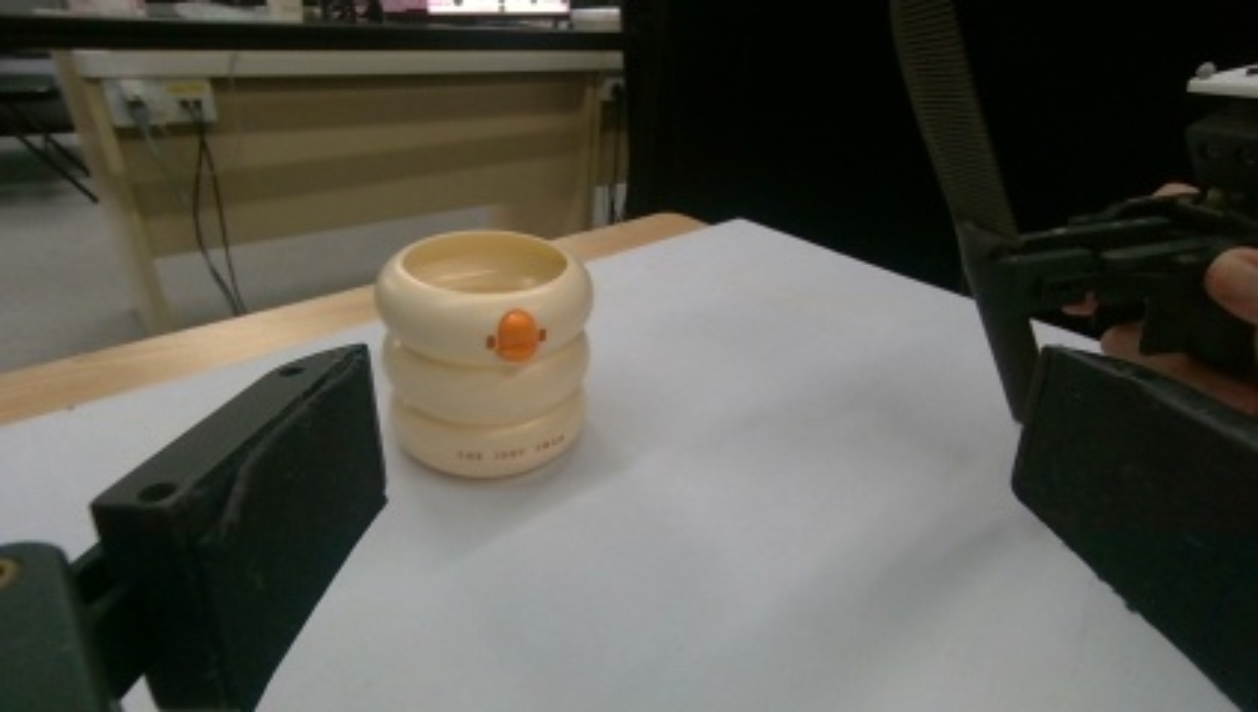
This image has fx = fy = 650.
> To help someone find the cup, should I tell them to look right of the comb in the image?
No.
> Would panning the wrist camera slightly left bring the comb nearer the image centre?
No.
> If objects in the photo were listed from top to bottom, which of the cup or the comb would come earlier?
The comb.
